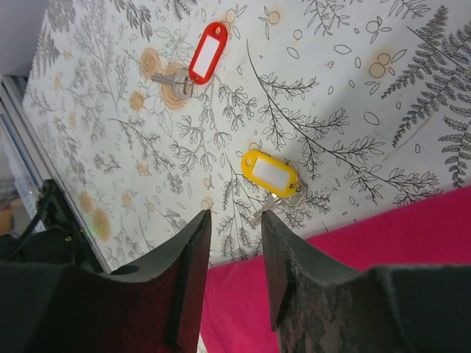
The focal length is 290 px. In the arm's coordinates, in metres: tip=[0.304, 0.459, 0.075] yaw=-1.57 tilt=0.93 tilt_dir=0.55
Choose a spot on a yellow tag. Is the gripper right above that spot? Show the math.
Yellow tag: at (268, 173)
Where the gripper would land: (287, 198)
Offset right in the image ~ -0.016 m
Offset up in the image ~ 0.016 m
Image right, in the arm's axes = (cos(yaw), sin(yaw)) = (cos(-1.57), sin(-1.57)) = (0.001, -1.000)
Image up, in the arm's axes = (-sin(yaw), cos(yaw)) = (1.000, 0.001)
Move = offset right * image right + offset up * image up = -0.016 * (0.001, -1.000) + 0.016 * (1.000, 0.001) = (0.016, 0.016) m
Target = tip + move = (0.304, 0.459) + (0.016, 0.016) = (0.320, 0.475) m
Length of the move = sqrt(0.016**2 + 0.016**2) = 0.023 m
Lined up (within 0.02 m)? 0.023 >= 0.02, so no
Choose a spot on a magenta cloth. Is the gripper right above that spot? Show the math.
Magenta cloth: at (425, 232)
Where the gripper would land: (287, 198)
Offset right in the image ~ 0.081 m
Offset up in the image ~ -0.009 m
Image right, in the arm's axes = (cos(yaw), sin(yaw)) = (cos(-1.57), sin(-1.57)) = (0.001, -1.000)
Image up, in the arm's axes = (-sin(yaw), cos(yaw)) = (1.000, 0.001)
Move = offset right * image right + offset up * image up = 0.081 * (0.001, -1.000) + (-0.009) * (1.000, 0.001) = (-0.009, -0.081) m
Target = tip + move = (0.304, 0.459) + (-0.009, -0.081) = (0.295, 0.378) m
Length of the move = sqrt((-0.009)**2 + (-0.081)**2) = 0.081 m
Lined up (within 0.02 m)? 0.081 >= 0.02, so no
